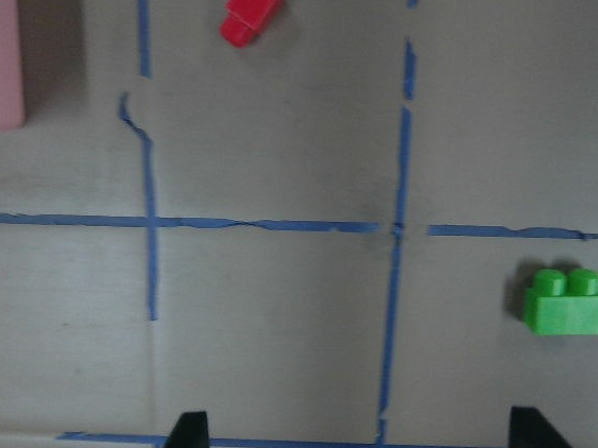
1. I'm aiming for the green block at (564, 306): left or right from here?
right
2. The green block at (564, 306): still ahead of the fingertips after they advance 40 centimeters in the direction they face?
no
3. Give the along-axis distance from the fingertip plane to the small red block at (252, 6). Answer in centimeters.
26.6 centimeters
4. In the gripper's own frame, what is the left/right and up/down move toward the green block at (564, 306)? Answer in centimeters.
21.4 centimeters right; 2.8 centimeters down
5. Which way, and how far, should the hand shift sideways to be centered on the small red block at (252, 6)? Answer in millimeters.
69 millimeters left
